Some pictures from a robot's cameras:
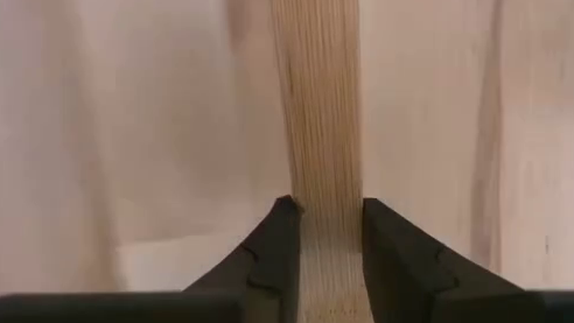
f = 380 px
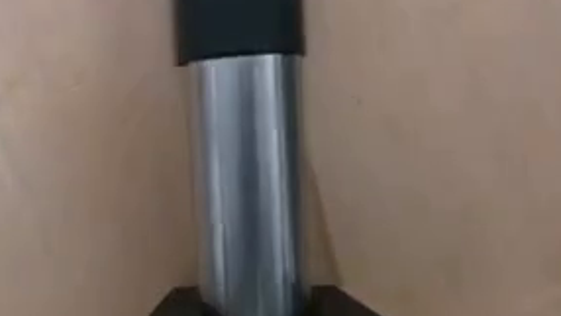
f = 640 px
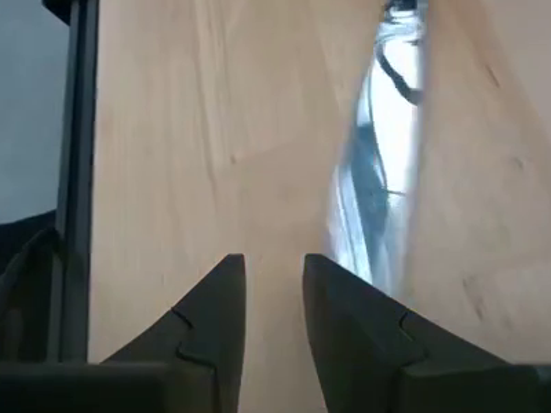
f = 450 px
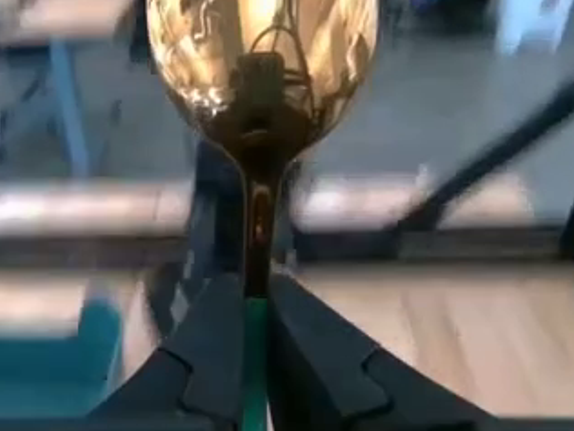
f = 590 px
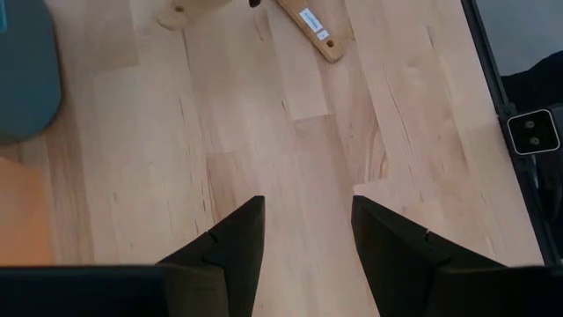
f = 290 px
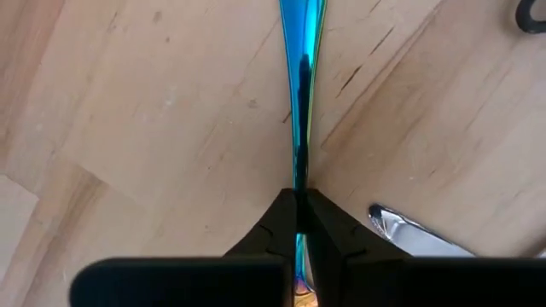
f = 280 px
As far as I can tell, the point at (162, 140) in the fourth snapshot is 278.8cm from the camera.
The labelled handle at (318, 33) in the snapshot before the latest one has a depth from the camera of 30.3cm.
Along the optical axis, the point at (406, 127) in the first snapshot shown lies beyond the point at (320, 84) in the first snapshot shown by 4.1cm.
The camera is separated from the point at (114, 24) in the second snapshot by 8.9cm.
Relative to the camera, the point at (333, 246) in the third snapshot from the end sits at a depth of 66.9cm.
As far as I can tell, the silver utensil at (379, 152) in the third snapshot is 12.6cm from the camera.
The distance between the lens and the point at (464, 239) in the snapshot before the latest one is 30.6cm.
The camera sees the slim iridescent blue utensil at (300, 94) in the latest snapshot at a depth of 9.2cm.
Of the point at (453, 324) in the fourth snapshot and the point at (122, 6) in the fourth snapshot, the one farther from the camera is the point at (122, 6) in the fourth snapshot.
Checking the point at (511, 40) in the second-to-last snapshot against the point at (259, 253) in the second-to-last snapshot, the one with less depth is the point at (259, 253) in the second-to-last snapshot.
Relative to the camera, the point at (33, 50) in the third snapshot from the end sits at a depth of 228.0cm.
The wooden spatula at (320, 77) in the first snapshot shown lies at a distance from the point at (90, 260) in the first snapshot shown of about 9.7cm.
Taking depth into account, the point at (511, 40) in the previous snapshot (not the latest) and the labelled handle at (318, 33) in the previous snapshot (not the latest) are 25.2cm apart.
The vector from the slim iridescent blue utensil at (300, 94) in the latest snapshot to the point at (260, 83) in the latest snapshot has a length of 1.4cm.
